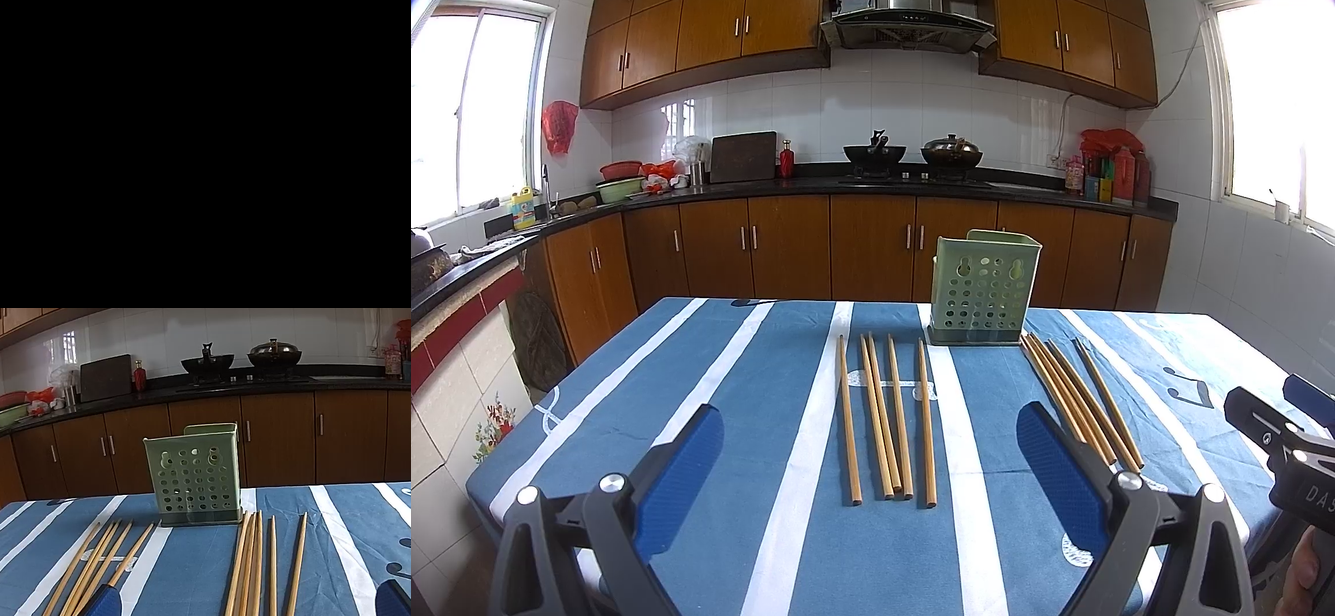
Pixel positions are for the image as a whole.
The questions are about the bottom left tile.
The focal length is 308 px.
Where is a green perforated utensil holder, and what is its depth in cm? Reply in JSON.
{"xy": [195, 478], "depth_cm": 44.0}
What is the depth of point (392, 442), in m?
1.571
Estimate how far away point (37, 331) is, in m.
1.714
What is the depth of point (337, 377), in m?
1.960
